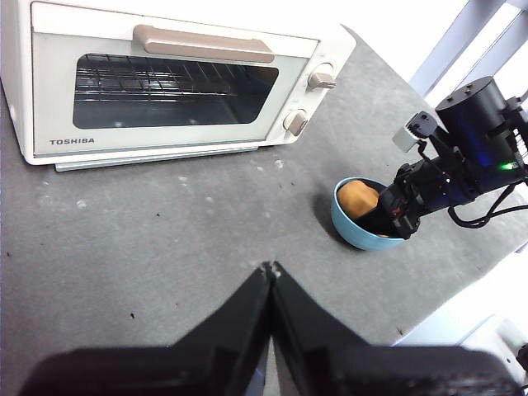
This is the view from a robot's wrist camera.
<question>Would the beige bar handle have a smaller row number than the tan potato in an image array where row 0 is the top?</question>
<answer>yes</answer>
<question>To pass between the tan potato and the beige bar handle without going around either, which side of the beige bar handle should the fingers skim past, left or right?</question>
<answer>right</answer>
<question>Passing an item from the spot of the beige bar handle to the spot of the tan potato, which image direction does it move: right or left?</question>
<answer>right</answer>
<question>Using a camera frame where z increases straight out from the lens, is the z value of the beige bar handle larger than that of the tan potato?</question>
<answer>no</answer>
